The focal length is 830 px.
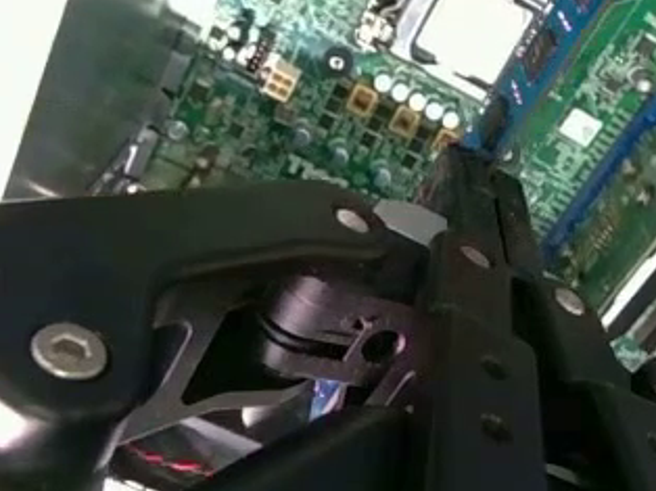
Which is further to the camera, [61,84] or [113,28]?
[113,28]

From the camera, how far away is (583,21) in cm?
16.9

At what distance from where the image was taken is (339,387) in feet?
0.402

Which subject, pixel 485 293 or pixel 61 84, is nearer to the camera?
pixel 485 293

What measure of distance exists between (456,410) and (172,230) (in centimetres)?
3.9

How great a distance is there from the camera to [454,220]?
14.3 centimetres

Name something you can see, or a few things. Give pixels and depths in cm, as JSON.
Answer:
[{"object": "CPU socket", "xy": [469, 24], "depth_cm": 29.6}]

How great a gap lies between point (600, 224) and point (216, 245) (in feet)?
0.749

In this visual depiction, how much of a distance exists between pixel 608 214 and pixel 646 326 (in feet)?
0.258

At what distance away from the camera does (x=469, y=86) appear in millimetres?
307

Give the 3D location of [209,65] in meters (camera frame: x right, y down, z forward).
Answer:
(-0.044, -0.069, 0.324)

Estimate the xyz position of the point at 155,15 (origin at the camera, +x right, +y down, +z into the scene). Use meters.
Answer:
(-0.054, -0.073, 0.269)

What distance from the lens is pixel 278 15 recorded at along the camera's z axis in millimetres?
310

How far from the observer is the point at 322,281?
0.371 feet

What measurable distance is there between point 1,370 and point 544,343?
0.244ft

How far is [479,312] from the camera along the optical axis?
112 millimetres

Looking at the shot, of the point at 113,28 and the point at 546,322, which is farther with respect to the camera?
the point at 113,28

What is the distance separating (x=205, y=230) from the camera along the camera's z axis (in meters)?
0.101
